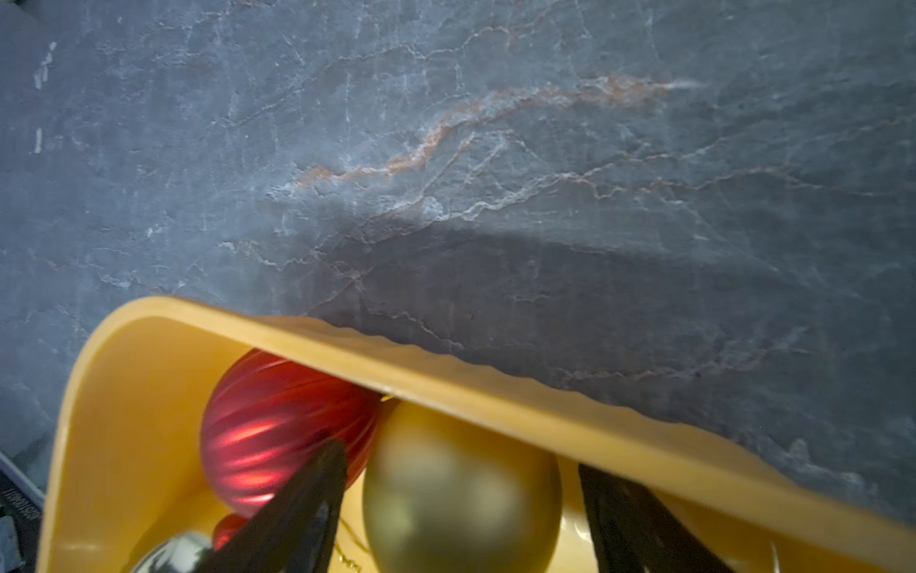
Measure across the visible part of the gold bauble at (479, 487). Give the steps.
Actual span ≈ 5.6 cm
Opposite edges: (364, 487), (561, 487)
Span in the image = 561 - 364 = 197 px
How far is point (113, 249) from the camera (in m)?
0.21
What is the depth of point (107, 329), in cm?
10.2
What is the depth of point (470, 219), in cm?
13.3
